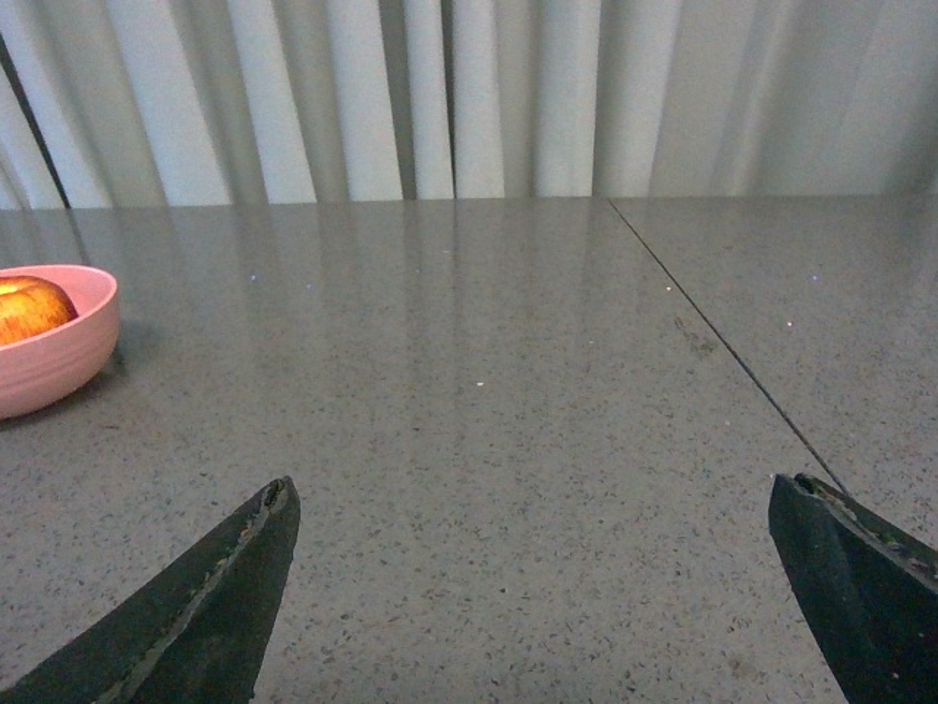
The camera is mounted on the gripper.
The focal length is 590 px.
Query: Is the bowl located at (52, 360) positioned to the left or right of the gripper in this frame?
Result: Left
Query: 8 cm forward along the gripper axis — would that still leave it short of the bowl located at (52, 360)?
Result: Yes
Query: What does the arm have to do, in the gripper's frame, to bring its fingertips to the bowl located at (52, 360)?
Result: Left 22.9 cm; down 8.4 cm; forward 18.8 cm
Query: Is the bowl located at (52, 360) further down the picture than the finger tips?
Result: No
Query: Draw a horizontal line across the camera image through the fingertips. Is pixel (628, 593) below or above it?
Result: Below
